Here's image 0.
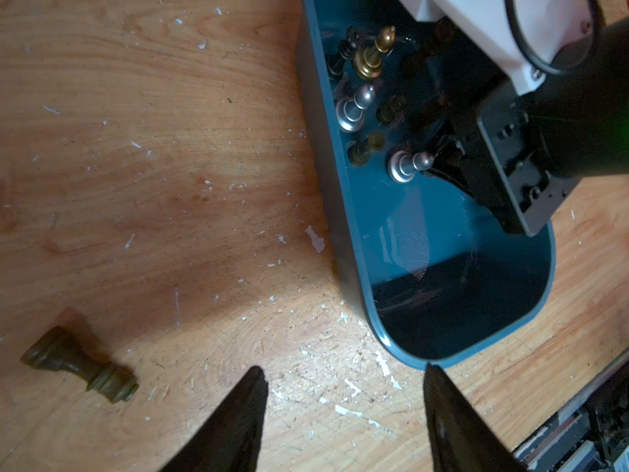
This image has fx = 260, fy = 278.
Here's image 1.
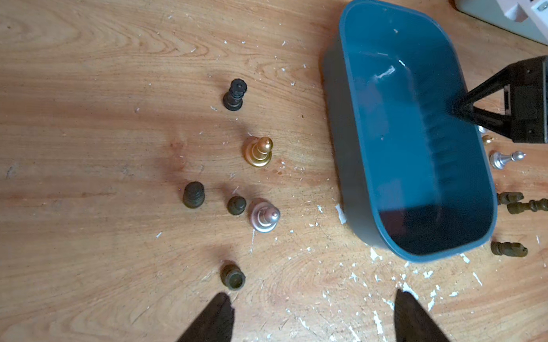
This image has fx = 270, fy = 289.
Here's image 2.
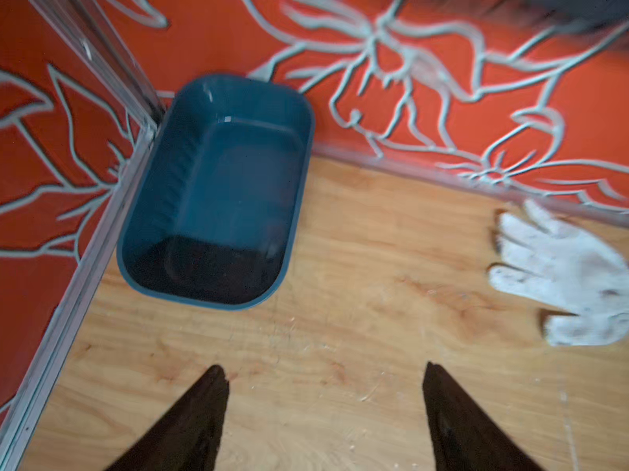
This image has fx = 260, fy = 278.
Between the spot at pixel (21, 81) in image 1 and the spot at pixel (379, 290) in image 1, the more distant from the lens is the spot at pixel (379, 290) in image 1.
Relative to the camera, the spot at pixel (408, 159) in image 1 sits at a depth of 12.1 inches.
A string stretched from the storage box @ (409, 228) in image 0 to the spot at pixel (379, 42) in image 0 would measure 5.2 inches.
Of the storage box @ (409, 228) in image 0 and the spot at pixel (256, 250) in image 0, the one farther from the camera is the storage box @ (409, 228) in image 0.
